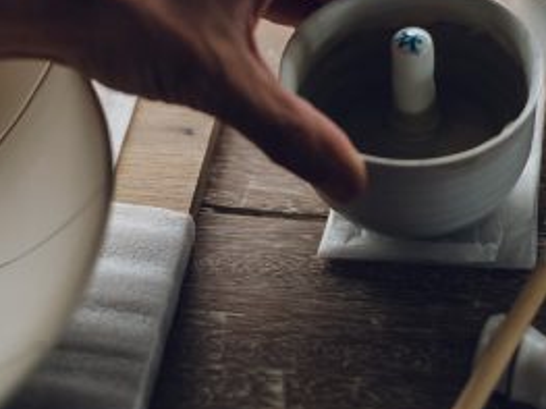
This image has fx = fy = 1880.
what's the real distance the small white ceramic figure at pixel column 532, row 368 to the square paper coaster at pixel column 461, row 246 6.0 cm
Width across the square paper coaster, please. 7.7 cm
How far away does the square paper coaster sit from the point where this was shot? 64.9 cm
